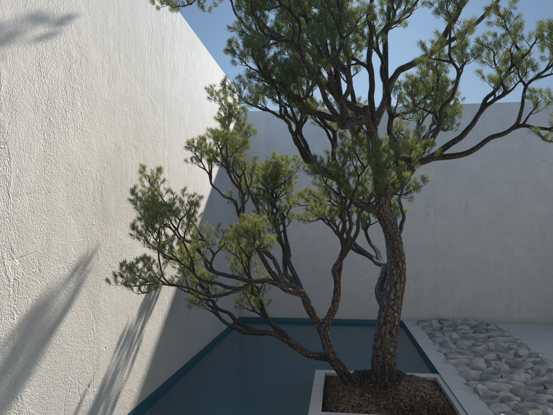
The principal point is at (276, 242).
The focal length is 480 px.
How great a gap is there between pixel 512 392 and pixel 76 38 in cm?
359

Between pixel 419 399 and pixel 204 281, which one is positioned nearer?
pixel 204 281

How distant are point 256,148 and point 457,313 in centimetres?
336

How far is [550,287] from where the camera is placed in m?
5.94

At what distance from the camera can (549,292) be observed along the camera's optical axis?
5941mm

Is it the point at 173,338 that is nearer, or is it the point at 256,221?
the point at 256,221

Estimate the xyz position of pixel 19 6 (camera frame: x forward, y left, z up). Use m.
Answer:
(2.00, 1.08, 0.99)

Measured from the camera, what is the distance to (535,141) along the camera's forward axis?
19.4ft

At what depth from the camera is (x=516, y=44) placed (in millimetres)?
2355

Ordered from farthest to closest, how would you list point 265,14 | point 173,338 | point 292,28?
point 173,338
point 292,28
point 265,14

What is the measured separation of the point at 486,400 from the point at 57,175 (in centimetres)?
301

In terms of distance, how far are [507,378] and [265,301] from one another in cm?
333

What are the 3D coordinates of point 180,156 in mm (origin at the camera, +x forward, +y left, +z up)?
(4047, 812, 726)

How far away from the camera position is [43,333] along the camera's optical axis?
2171 millimetres

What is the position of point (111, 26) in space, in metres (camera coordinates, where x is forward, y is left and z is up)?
(2.82, 0.97, 1.27)

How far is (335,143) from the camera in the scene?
2.91m

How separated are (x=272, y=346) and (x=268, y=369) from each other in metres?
0.84

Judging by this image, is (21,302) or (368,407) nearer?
(21,302)

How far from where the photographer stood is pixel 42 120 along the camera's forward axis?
7.10 ft

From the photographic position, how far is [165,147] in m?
3.70

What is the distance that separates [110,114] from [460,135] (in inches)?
78.4

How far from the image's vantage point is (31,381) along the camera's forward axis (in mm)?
2086

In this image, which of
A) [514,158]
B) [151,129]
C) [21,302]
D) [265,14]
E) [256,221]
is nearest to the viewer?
[21,302]
